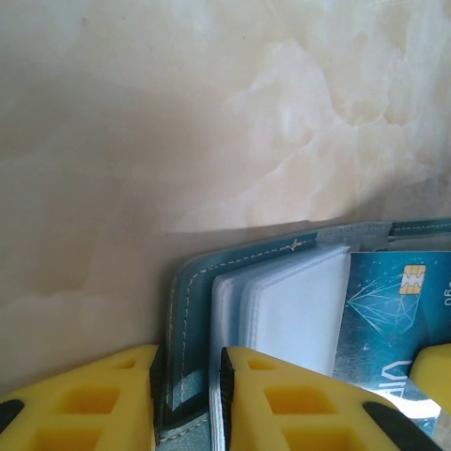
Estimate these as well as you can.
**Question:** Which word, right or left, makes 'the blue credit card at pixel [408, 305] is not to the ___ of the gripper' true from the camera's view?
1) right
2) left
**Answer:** 2)

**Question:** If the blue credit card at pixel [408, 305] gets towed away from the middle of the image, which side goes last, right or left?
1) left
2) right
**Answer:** 1)

